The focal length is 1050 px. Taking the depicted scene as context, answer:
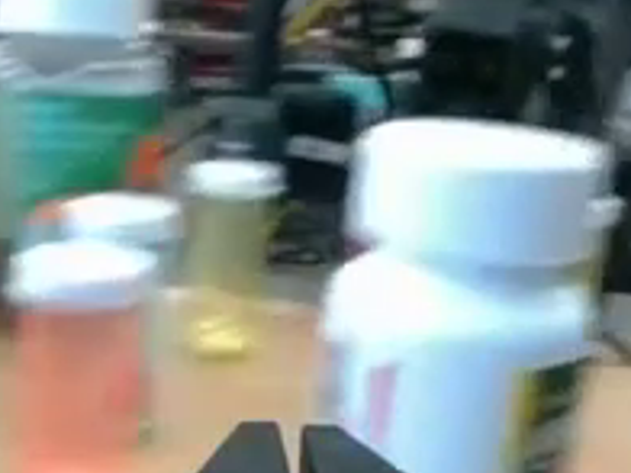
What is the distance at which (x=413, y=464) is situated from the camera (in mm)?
198

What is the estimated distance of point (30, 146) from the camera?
12.47 inches

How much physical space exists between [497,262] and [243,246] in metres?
0.16

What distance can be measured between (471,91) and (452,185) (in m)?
0.36

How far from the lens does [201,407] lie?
0.30 meters

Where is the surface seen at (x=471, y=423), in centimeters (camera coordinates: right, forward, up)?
(2.8, 19.3, -3.4)

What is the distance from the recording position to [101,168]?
1.062 ft

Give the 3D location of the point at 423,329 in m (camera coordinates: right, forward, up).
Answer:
(0.019, 0.192, -0.017)

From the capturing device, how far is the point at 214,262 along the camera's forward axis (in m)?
0.34

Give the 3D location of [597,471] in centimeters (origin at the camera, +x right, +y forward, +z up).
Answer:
(7.4, 28.5, -6.3)

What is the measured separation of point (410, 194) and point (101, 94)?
15.7 cm

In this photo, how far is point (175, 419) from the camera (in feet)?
0.94

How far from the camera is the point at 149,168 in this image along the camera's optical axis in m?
0.34

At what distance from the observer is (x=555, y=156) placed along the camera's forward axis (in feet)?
0.64

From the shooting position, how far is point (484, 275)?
19.1 cm

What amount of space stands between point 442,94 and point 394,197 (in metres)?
0.36
